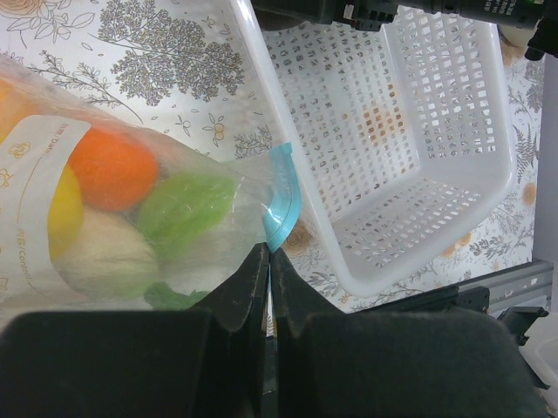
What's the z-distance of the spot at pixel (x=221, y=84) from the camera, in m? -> 0.331 metres.
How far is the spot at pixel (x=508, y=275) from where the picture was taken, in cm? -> 58.1 centimetres.
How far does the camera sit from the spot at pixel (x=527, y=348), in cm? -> 37.2 centimetres.
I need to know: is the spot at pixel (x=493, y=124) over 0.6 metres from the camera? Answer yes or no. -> No.
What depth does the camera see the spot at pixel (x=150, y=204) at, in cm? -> 26.2 centimetres.
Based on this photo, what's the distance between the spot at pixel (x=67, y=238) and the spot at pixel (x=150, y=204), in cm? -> 6.3 centimetres.
